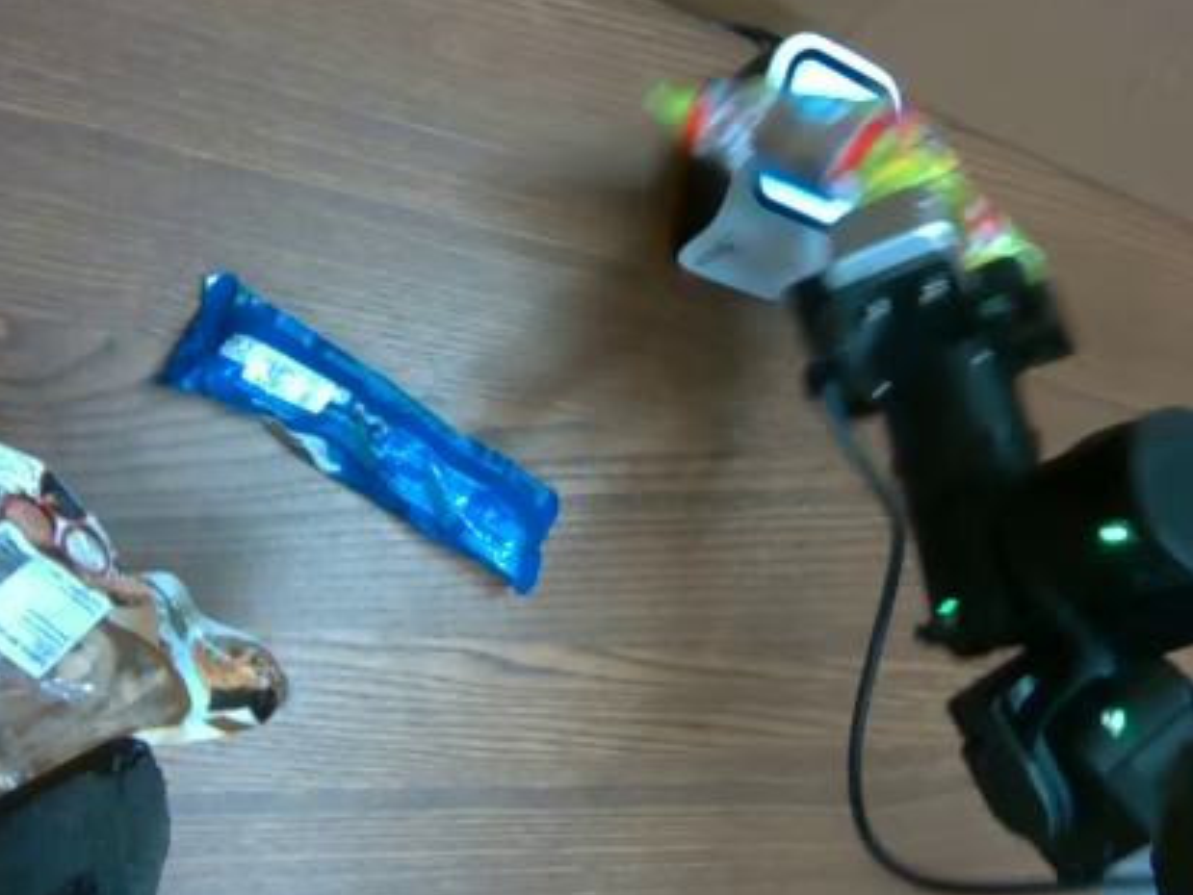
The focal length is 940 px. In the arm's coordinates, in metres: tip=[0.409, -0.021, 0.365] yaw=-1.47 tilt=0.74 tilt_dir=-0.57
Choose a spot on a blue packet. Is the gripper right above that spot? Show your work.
Blue packet: at (252, 359)
Where the gripper would land: (228, 605)
Error right in the picture ≈ 0.001 m
Error up in the picture ≈ 0.105 m
Picture right, in the arm's axes = (cos(yaw), sin(yaw)) = (cos(-1.47), sin(-1.47)) = (0.101, -0.995)
Picture up, in the arm's axes = (-sin(yaw), cos(yaw)) = (0.995, 0.101)
Move = error right × picture right + error up × picture up = 0.001 × (0.101, -0.995) + 0.105 × (0.995, 0.101) = (0.105, 0.010) m
Target = tip + move = (0.409, -0.021) + (0.105, 0.010) = (0.514, -0.011) m
Distance to move = √(0.105² + 0.010²) = 0.105 m
Lined up (within 0.02 m)? 0.105 ≥ 0.02, so no
